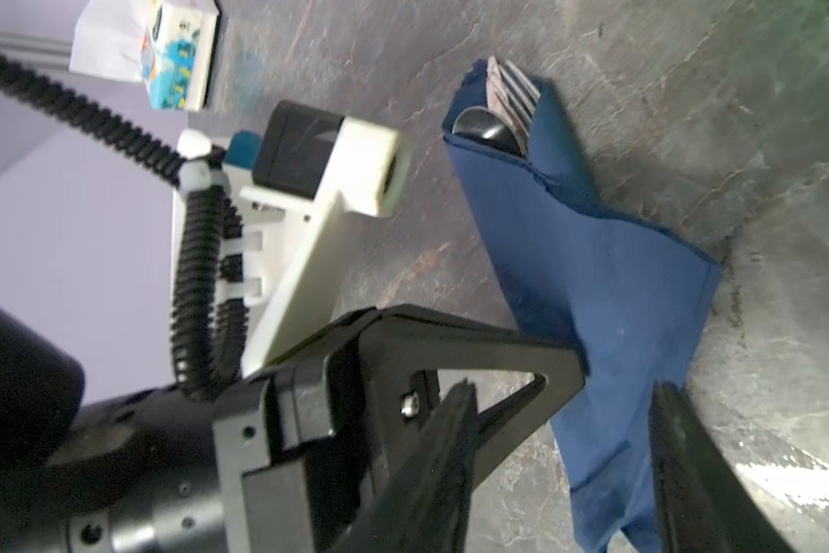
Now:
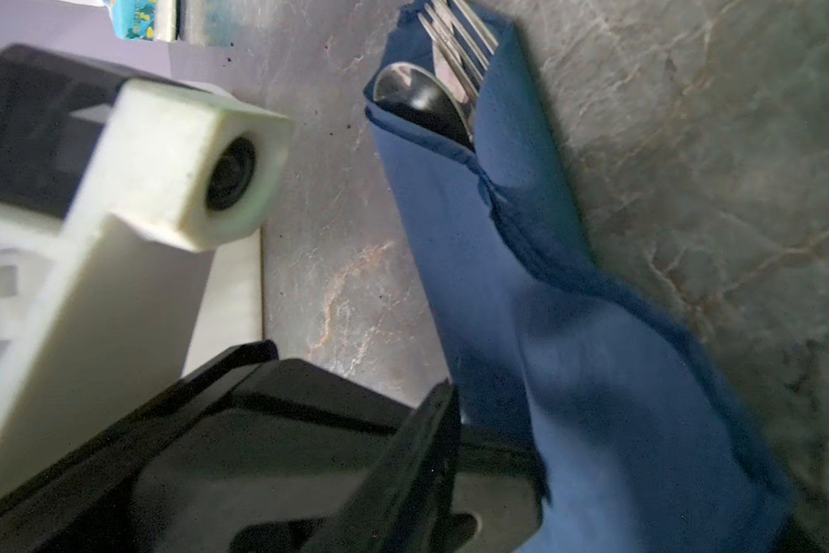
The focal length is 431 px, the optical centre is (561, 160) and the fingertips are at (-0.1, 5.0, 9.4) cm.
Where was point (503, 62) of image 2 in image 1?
[545, 105]
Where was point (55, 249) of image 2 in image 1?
[311, 210]
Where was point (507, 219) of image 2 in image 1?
[556, 192]
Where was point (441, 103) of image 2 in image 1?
[503, 132]
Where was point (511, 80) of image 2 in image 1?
[550, 115]
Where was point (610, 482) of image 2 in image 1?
[630, 333]
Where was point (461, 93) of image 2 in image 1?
[512, 127]
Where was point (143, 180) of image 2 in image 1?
[356, 171]
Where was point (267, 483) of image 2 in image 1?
[428, 344]
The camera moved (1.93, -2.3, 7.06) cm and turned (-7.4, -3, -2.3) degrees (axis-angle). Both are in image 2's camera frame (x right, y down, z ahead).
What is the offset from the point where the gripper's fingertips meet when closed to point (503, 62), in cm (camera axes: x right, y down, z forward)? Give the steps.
In image 1: (545, 105)
Lens distortion: small
Without the rotation = (545, 105) rotated by (7.4, 3, 2.3) degrees = (571, 47)
Parallax in x = 571 - 503 = 68 px
Pixels from centre = 571 - 561 = 10 px
Depth = (focal length * move right - pixels from centre * move ahead) / parallax = (431 * 1.93 - 10 * 7.06) / 68 = (831.83 - 70.6) / 68 = 761.23 / 68 = 11.2 cm
Right of the camera = (x - centre x) * depth / focal length = (503 - 561) * 11.2 / 431 = -1.5 cm
Down from the camera = (y - centre y) * depth / focal length = (62 - 160) * 11.2 / 431 = -2.5 cm
From the fingertips = (right, down, depth) - fingertips = (-1.5, -2.5, 11.2) - (-0.1, 5.0, 9.4) = (-1.4, -7.5, 1.8) cm
Is that point where the fingertips would close? no
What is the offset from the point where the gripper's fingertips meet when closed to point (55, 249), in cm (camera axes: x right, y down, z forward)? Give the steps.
In image 1: (311, 210)
Lens distortion: small
Without the rotation = (311, 210) rotated by (7.4, 3, 2.3) degrees = (341, 144)
Parallax in x = 341 - 55 = 286 px
Pixels from centre = 341 - 561 = -220 px
Depth = (focal length * move right - pixels from centre * move ahead) / parallax = (431 * 1.93 - (-220) * 7.06) / 286 = (831.83 - (-1553.2)) / 286 = 2385.03 / 286 = 8.3 cm
Right of the camera = (x - centre x) * depth / focal length = (55 - 561) * 8.3 / 431 = -9.7 cm
Down from the camera = (y - centre y) * depth / focal length = (249 - 160) * 8.3 / 431 = 1.7 cm
From the fingertips = (right, down, depth) - fingertips = (-9.7, 1.7, 8.3) - (-0.1, 5.0, 9.4) = (-9.6, -3.3, -1.1) cm
Is that point where the fingertips would close? no
